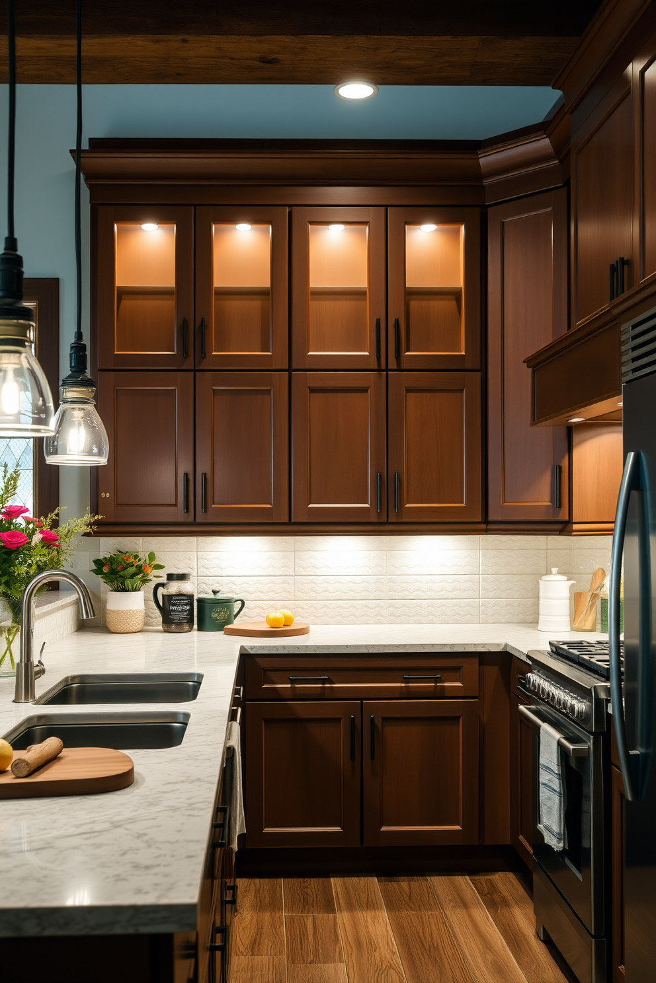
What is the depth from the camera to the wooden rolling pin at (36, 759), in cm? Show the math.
Opposite edges: (12, 772), (60, 739)
True size parallel to the image plane ≈ 11.0 cm
Apparent size = √((60 − 12)² + (772 − 739)²) = 58 px
Focal length ≈ 800 px
Depth = focal length × true size ÷ apparent size = 800 × 11.0 ÷ 58 = 151.7 cm
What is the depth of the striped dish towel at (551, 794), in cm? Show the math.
Opposite edges: (551, 725), (551, 846)
True size parallel to the image plane ≈ 37.1 cm
Apparent size = 846 − 725 = 121 px
Depth = focal length × true size ÷ apparent size = 800 × 37.1 ÷ 121 = 245.3 cm
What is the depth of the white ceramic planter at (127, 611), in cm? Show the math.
Opposite edges: (124, 591), (124, 633)
True size parallel to the image plane ≈ 18.0 cm
Apparent size = 633 − 591 = 42 px
Depth = focal length × true size ÷ apparent size = 800 × 18.0 ÷ 42 = 342.9 cm
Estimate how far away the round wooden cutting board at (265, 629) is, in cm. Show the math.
Opposite edges: (223, 629), (309, 628)
True size parallel to the image plane ≈ 35.9 cm
Apparent size = √((309 − 223)² + (629 − 628)²) = 86 px
Depth = focal length × true size ÷ apparent size = 800 × 35.9 ÷ 86 = 334.0 cm
